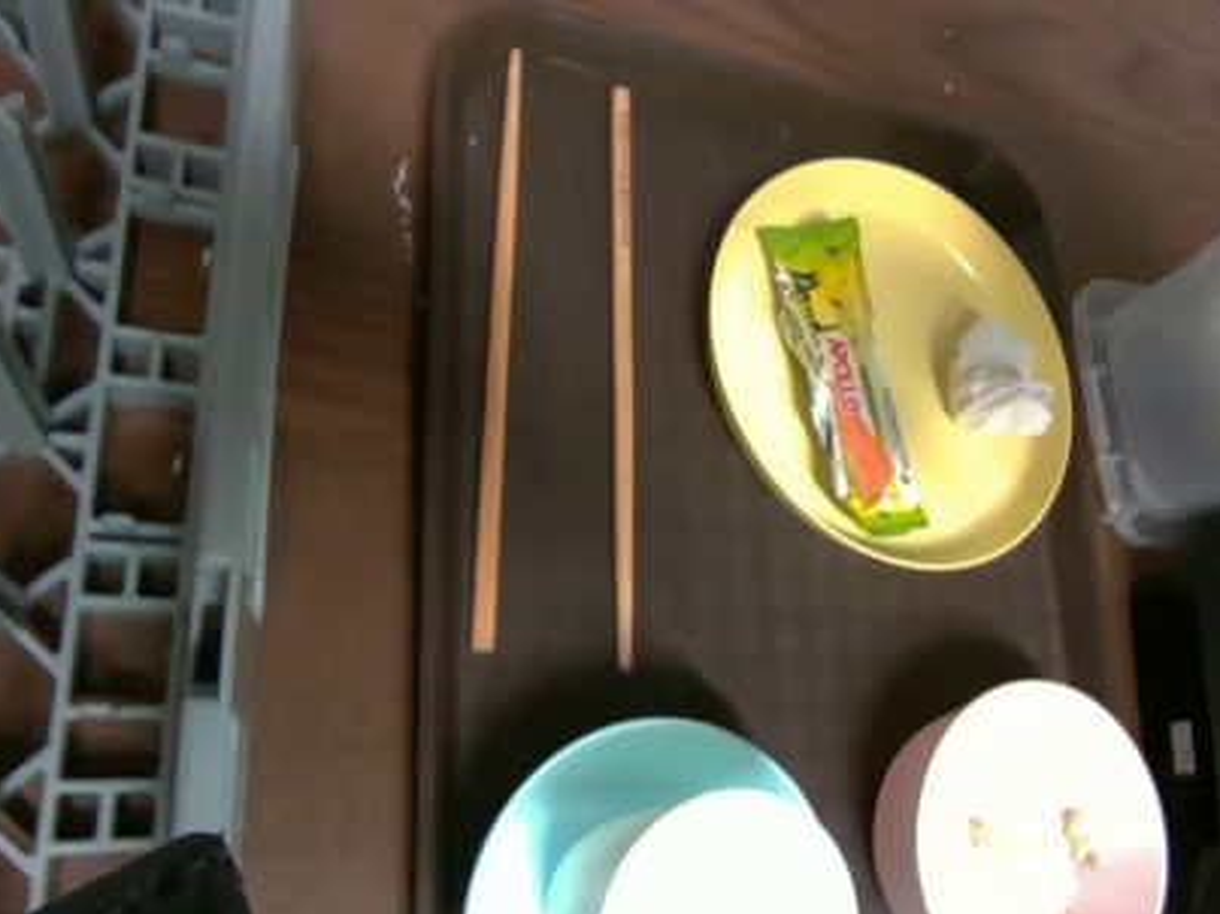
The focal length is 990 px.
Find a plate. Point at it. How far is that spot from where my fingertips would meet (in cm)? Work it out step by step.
Where the fingertips would meet: pixel (699, 894), depth ~ 9.5 cm
Plate: pixel (949, 276), depth ~ 46.0 cm
Forward = object depth - fingertip depth = 46.0 - 9.5 = 36.5 cm
Right of the fingertips ~ 11.3 cm
Down from the fingertips ~ -16.0 cm
Total distance = sqrt(forward**2 + right**2 + down**2) = sqrt(36.5**2 + 11.3**2 + (-16.0)**2) = 41.4 cm
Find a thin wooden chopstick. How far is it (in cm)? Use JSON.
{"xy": [510, 125], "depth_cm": 38.0}
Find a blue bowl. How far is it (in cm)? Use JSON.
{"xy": [652, 761], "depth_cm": 30.3}
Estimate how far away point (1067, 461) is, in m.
0.471
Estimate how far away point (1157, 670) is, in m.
0.449
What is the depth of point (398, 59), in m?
0.370
